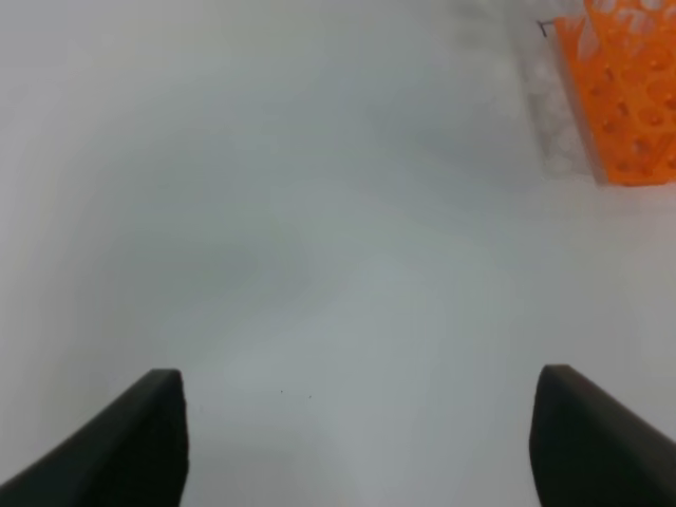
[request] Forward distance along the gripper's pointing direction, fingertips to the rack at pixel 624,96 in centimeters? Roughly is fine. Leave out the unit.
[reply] 29
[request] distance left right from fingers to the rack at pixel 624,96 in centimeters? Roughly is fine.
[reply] right by 17
